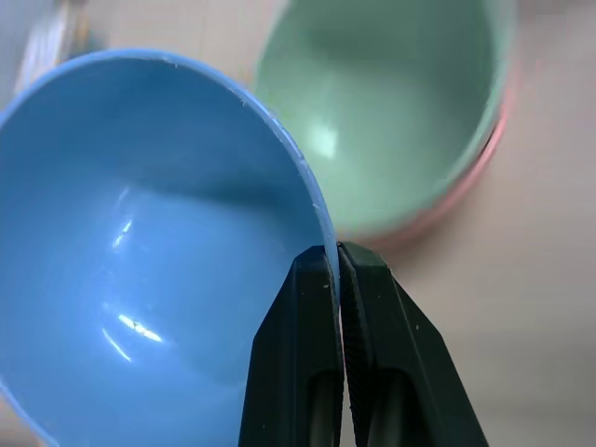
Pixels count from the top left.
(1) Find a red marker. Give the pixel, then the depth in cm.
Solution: I can't find the red marker in this picture.
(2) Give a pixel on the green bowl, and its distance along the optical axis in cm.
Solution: (391, 103), 22.2 cm
